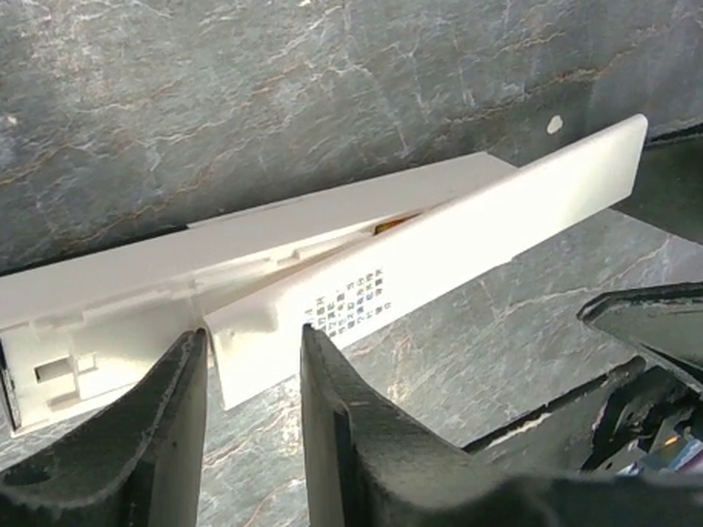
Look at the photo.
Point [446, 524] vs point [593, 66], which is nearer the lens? point [446, 524]
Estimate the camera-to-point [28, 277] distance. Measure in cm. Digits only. 13.1
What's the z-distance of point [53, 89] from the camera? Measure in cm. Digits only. 12.4
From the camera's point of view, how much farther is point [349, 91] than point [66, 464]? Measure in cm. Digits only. 9.8
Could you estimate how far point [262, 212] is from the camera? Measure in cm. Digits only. 16.5
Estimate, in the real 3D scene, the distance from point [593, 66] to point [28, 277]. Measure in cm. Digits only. 18.9
